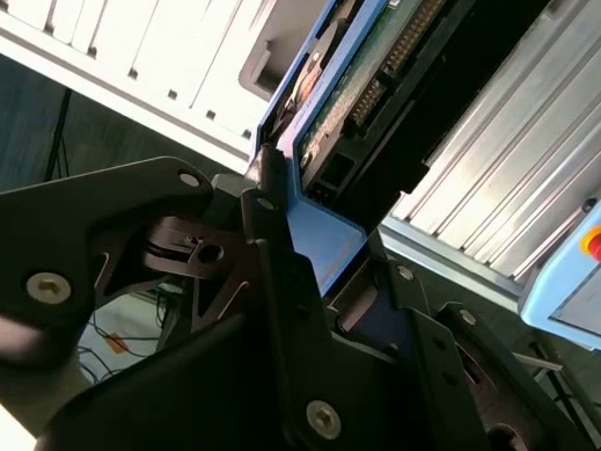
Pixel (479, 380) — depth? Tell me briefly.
113 mm or so.
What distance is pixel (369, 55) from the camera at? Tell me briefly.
I'd say 132 mm.
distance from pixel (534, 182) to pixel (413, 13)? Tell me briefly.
About 436 mm.
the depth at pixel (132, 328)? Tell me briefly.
Maybe 1455 mm.
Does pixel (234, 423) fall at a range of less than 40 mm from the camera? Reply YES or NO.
NO
